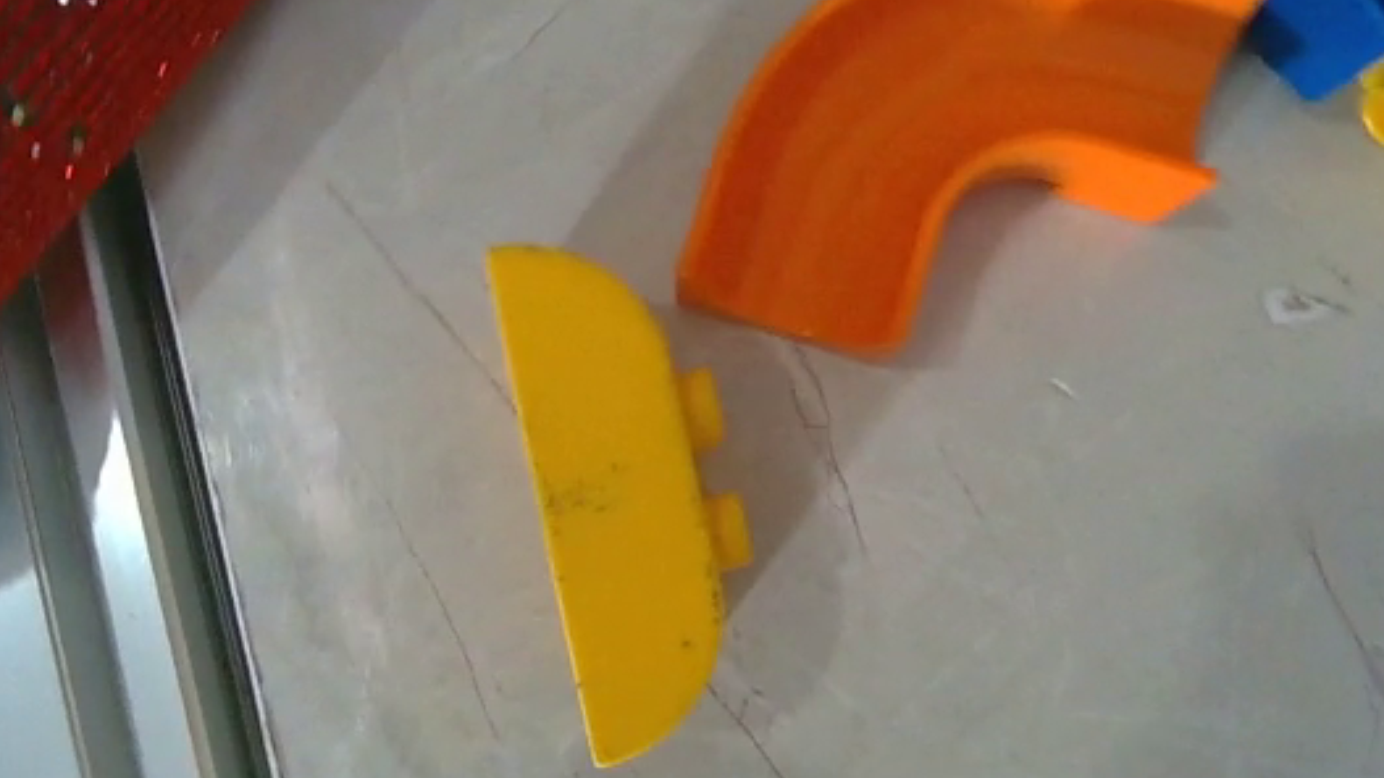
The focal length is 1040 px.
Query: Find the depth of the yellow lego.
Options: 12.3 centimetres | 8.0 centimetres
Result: 12.3 centimetres
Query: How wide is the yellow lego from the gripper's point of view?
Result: 2.0 centimetres
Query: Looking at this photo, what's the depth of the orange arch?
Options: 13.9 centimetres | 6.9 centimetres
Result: 13.9 centimetres
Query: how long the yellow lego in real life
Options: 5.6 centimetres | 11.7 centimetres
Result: 5.6 centimetres
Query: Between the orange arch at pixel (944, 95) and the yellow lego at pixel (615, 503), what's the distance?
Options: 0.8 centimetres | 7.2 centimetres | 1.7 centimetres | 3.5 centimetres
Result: 7.2 centimetres
